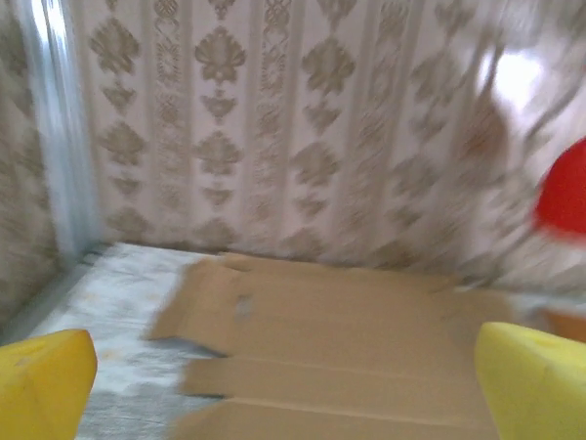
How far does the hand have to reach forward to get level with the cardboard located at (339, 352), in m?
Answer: The cardboard located at (339, 352): 0.247 meters.
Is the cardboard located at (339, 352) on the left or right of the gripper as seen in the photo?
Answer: Looks like right.
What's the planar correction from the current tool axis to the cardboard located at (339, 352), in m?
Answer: Move 0.068 meters right and 0.266 meters down.
